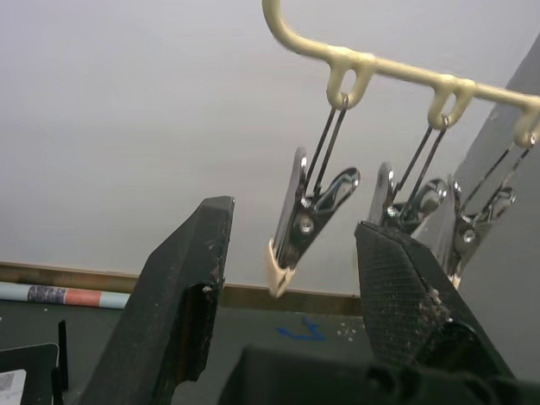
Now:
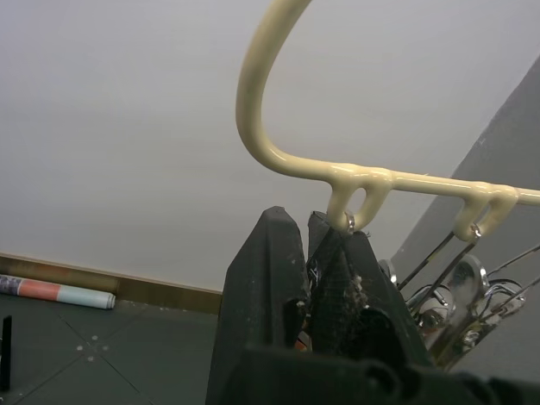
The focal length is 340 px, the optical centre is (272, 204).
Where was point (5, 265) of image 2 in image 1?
[49, 277]
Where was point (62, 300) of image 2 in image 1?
[104, 305]
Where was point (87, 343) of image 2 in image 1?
hidden
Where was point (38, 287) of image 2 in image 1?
[81, 295]
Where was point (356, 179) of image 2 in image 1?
moved
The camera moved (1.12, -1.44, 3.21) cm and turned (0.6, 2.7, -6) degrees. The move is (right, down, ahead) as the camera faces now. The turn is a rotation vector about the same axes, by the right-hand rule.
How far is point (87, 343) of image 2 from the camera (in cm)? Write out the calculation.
In image 1: hidden, so can't triangulate
Estimated depth ≈ 86.2 cm
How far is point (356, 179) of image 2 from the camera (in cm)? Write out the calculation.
In image 1: it moved, so can't triangulate
Estimated depth ≈ 7.5 cm
